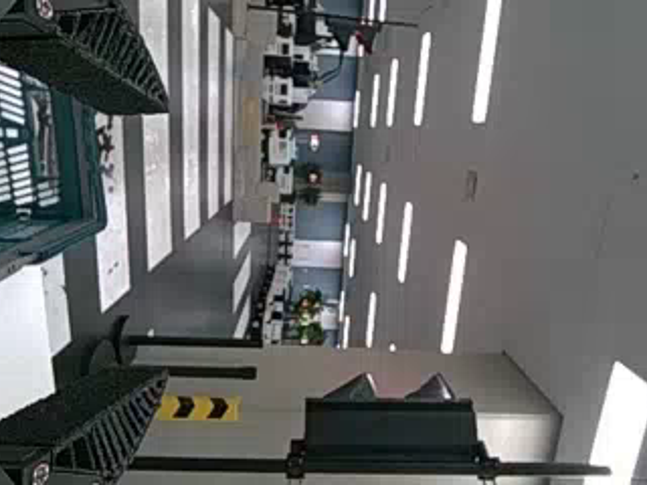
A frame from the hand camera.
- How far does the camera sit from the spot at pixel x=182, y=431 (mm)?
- 2528 mm
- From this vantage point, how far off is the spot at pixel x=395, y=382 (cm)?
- 287.1 cm
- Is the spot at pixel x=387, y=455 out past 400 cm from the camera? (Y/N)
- N
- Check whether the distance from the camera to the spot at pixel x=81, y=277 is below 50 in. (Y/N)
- N
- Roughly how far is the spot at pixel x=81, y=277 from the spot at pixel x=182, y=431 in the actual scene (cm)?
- 103.9 cm
